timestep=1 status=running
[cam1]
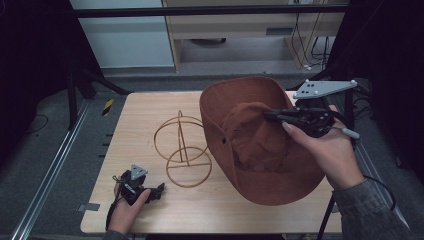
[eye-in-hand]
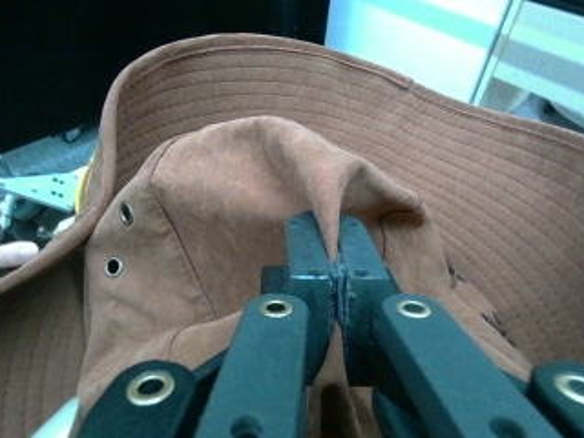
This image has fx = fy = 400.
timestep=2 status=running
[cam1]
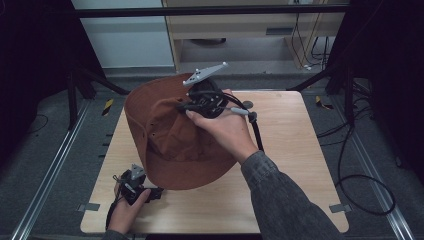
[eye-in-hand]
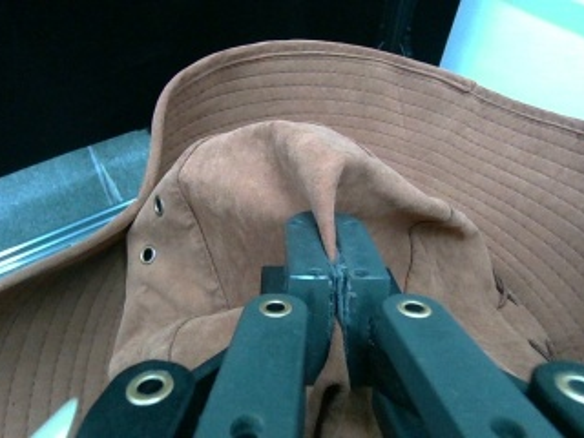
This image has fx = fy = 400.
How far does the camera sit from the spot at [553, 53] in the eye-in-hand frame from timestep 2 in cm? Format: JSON {"answer_cm": 127}
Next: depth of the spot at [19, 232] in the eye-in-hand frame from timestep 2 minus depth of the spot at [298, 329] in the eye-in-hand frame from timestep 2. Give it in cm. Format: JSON {"answer_cm": 124}
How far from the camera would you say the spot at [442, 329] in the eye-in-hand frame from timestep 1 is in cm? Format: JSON {"answer_cm": 7}
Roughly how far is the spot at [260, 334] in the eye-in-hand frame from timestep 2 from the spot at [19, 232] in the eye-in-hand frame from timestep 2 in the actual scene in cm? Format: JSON {"answer_cm": 153}
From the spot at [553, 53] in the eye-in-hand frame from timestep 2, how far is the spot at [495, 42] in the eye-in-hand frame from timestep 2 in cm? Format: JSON {"answer_cm": 20}
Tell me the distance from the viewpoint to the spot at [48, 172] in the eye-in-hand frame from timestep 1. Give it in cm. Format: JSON {"answer_cm": 149}
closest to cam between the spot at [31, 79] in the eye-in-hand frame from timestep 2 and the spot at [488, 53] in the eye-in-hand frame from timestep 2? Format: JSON {"answer": "spot at [31, 79] in the eye-in-hand frame from timestep 2"}
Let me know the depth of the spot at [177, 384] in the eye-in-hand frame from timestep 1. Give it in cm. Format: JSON {"answer_cm": 6}
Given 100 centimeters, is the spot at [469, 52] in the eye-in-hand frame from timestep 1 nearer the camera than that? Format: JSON {"answer": false}
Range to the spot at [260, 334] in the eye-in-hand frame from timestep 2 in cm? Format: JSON {"answer_cm": 7}
